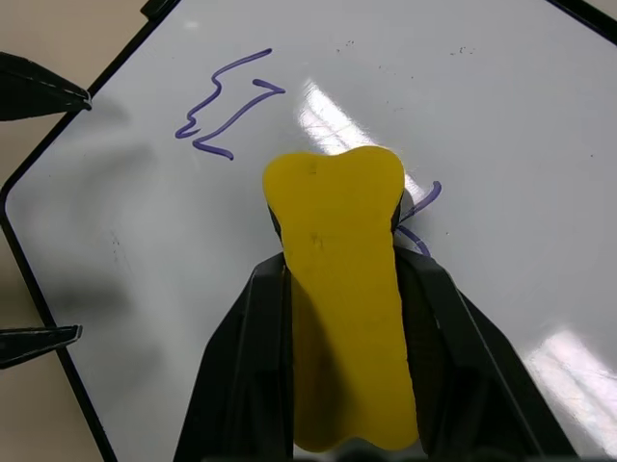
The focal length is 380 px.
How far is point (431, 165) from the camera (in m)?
0.12
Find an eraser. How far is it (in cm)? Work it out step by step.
Pixel: (342, 289)
Opposite edges: (332, 155), (347, 438)
Size in the image = sqrt((347 - 332)^2 + (438 - 155)^2) = 283 px
Physical size: about 6.5 cm
Depth = focal length * physical size / size in the image = 380 * 6.5 / 283 = 8.7 cm
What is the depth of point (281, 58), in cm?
13.6
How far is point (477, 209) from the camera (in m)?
0.11
